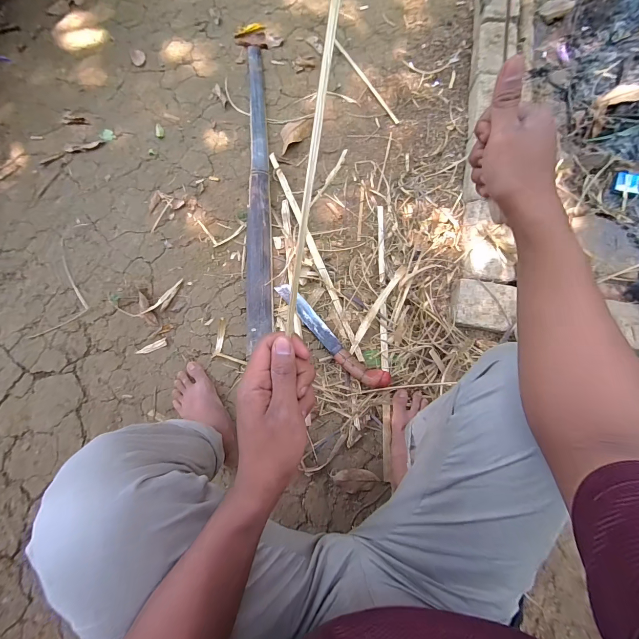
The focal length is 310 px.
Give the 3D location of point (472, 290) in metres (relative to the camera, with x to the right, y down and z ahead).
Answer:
(0.347, -0.068, 0.719)

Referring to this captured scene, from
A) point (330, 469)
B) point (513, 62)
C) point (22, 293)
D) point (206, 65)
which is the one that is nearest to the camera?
point (513, 62)

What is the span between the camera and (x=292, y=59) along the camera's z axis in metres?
1.051

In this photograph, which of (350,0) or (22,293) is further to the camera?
(350,0)

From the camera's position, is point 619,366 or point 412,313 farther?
point 412,313

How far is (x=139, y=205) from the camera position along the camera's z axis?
892 mm

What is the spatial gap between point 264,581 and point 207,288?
62.8 centimetres

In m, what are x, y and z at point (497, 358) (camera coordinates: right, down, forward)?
(0.208, 0.044, 0.374)

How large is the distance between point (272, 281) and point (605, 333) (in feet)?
2.102

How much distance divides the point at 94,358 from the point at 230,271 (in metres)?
0.402

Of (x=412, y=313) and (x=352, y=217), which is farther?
(x=352, y=217)

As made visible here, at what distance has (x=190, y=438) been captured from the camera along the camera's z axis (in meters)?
0.445

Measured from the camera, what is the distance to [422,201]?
85.6 cm

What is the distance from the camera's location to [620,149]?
3.064ft

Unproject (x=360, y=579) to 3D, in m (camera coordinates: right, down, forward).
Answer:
(0.051, 0.329, 0.407)

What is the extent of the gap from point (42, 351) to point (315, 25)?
1.363 metres

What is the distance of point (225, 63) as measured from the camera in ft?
3.423

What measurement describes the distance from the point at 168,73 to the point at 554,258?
132.7 cm

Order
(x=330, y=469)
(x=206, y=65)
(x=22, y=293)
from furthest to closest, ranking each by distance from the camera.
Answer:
1. (x=206, y=65)
2. (x=22, y=293)
3. (x=330, y=469)

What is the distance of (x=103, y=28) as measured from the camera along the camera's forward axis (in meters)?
1.119

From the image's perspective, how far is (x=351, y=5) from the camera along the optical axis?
43.51 inches

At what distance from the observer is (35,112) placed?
99.7 cm

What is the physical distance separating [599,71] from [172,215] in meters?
1.423
